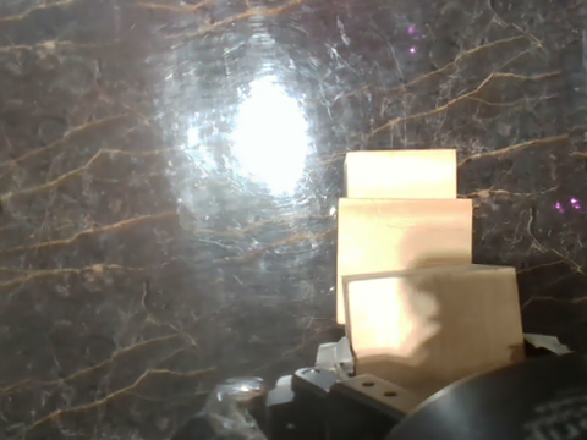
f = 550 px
[request] I want to know how far point column 504, row 224 is from the camera. A rough figure will do.
[reply] Looks like 353 mm.
[request] Which is nearest the camera out of point column 455, row 237 and point column 362, row 128?
[reply] Point column 455, row 237 is the nearer one.
[request] Say the depth of point column 198, row 313. A rough figure will do.
[reply] Maybe 372 mm.
[request] Estimate the distance between the camera and point column 115, row 204. A rough figure will do.
[reply] I'd say 373 mm.
[request] Could you tell me how far apart point column 362, row 128 and point column 115, row 204 really are? A rough figure will do.
[reply] I'd say 169 mm.
[request] Could you check which is nearer to the camera, point column 429, row 185 or point column 580, row 198?
[reply] Point column 429, row 185 is in front.
